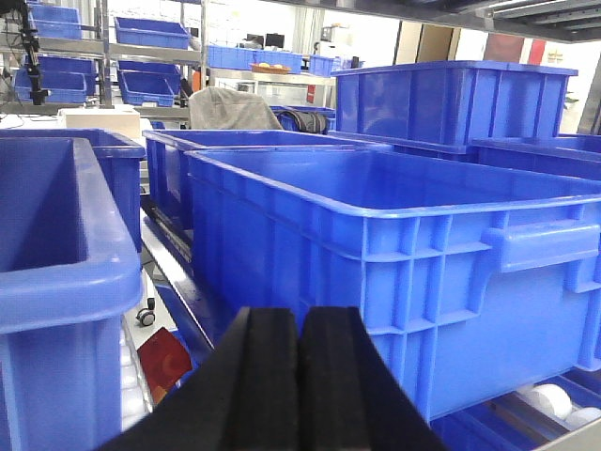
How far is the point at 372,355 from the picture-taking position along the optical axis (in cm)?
9.4

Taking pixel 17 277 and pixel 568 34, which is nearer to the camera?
pixel 17 277

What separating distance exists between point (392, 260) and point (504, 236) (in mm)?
83

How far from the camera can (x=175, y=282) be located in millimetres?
597

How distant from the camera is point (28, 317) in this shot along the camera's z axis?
16.5 cm

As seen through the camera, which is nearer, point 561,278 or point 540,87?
point 561,278

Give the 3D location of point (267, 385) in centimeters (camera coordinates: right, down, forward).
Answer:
(-0.4, 3.3, 8.6)

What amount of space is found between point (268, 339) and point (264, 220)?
0.318m

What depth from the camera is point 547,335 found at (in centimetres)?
40.6

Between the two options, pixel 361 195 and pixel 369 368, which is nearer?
pixel 369 368

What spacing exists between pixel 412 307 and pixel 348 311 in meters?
0.233

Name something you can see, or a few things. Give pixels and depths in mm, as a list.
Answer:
- large lighter-blue ribbed plastic crate (394, 255): 301 mm

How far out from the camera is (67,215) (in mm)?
579

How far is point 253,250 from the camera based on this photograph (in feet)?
1.491

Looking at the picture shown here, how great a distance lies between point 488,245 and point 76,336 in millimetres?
263

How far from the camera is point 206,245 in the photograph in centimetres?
56.9

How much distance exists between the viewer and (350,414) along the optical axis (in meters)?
0.075

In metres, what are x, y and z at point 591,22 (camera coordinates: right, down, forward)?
(0.723, -0.437, 1.116)
